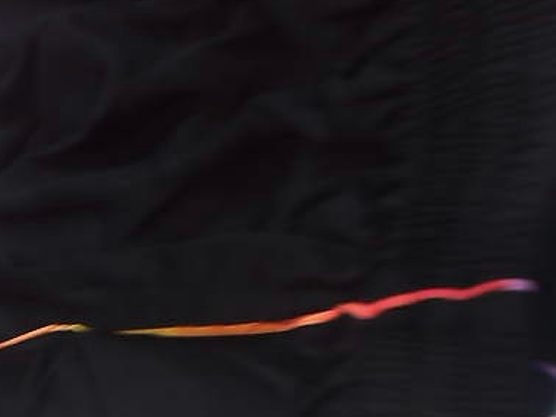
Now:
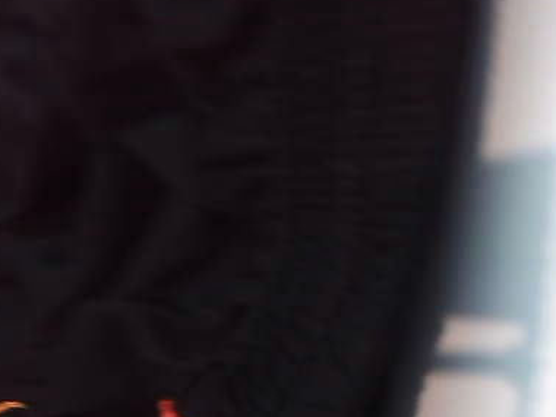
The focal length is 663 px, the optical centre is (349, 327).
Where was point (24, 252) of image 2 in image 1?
[77, 192]
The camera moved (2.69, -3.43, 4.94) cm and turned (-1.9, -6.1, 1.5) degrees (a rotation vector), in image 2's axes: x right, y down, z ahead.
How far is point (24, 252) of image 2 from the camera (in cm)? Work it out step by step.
Match in image 1: (77, 192)
Lens distortion: small
Without the rotation = (77, 192) rotated by (1.9, 6.1, -1.5) degrees = (151, 180)
Parallax in x = 151 − 24 = 127 px
Pixels from centre = 151 − 349 = -198 px
Depth = (focal length × move right − pixels from centre × move ahead) ÷ parallax = (663 × 2.69 − (-198) × 4.94) ÷ 127 = (1783.47 − (-978.12)) ÷ 127 = 2761.59 ÷ 127 = 21.7 cm
